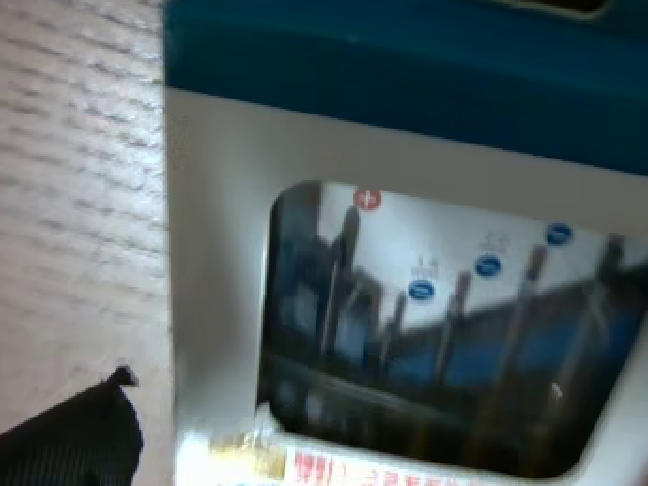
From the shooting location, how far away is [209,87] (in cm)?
6.3

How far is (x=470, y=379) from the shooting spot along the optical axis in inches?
3.41

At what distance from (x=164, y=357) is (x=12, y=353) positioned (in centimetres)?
2.8

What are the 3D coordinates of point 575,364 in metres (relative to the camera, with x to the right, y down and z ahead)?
(0.035, 0.017, 0.082)

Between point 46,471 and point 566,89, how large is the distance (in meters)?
0.076

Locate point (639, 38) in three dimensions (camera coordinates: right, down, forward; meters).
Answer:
(0.041, -0.027, 0.073)

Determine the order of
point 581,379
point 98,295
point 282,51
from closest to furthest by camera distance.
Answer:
point 282,51
point 581,379
point 98,295

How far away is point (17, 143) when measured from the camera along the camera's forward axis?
99 millimetres

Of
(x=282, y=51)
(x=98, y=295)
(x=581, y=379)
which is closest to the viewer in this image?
(x=282, y=51)

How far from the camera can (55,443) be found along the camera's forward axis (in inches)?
3.26

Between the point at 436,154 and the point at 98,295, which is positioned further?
the point at 98,295

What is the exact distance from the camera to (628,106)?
0.190 feet

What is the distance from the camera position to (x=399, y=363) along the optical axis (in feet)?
0.285

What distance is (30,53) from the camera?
0.091 m

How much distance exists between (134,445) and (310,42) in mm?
72

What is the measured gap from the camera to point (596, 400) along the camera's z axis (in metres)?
0.084

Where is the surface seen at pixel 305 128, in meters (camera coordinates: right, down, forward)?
(-0.002, -0.012, 0.064)

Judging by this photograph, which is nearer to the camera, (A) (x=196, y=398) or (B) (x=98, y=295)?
(A) (x=196, y=398)

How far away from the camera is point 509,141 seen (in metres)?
0.062

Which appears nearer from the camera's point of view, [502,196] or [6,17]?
[502,196]

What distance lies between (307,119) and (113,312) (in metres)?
0.066

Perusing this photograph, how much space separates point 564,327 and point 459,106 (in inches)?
1.44
